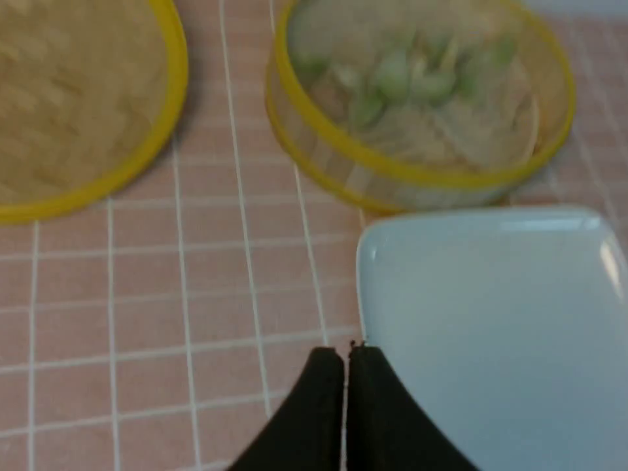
Compared with the point at (477, 55), is the point at (205, 405) closer to the camera? yep
Compared with the point at (159, 365), is the point at (392, 134) closer to the camera? nope
Compared with the point at (158, 345), is the point at (378, 214) closer to the camera? nope
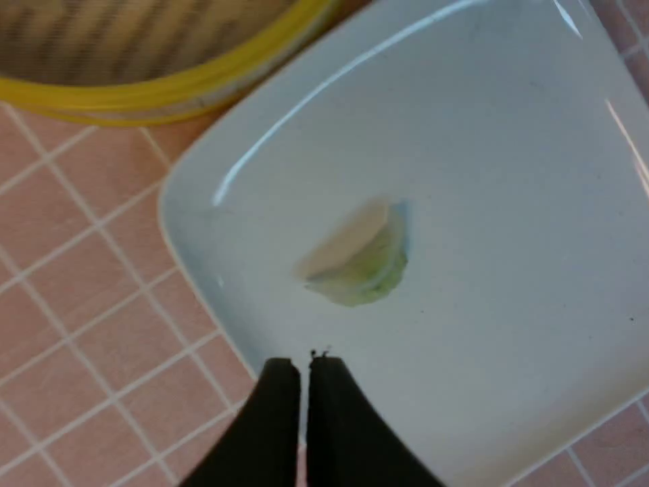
Compared with the point at (219, 348), is the point at (15, 86) closer to the camera? yep
